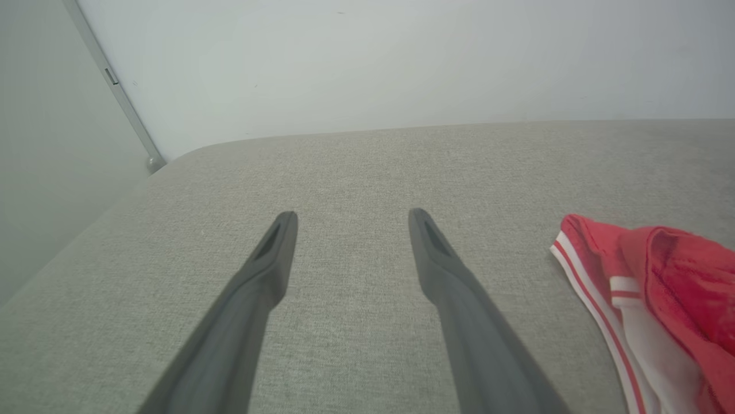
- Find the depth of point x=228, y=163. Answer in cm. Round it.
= 40
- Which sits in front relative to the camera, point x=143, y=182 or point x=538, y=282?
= point x=538, y=282
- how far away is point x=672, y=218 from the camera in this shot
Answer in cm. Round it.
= 22
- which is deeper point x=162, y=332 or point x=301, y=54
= point x=301, y=54
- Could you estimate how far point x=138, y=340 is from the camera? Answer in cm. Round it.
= 19
